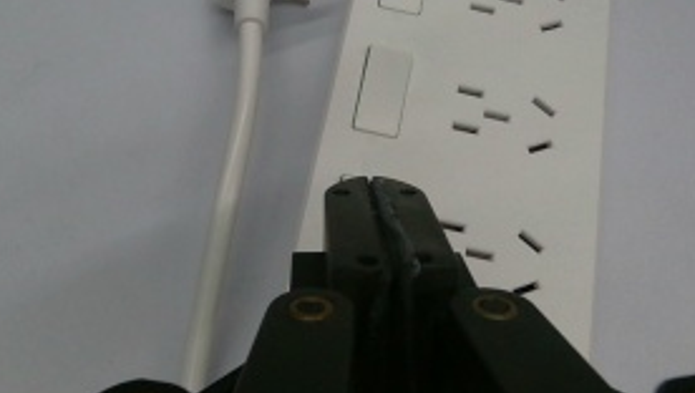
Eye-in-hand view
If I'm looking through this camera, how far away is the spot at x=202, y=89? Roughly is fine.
7 inches

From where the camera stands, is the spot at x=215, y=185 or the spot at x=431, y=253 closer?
The spot at x=431, y=253

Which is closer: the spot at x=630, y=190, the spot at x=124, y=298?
The spot at x=124, y=298

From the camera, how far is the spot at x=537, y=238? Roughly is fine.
6 inches

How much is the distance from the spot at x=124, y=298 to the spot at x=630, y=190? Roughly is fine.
7 inches

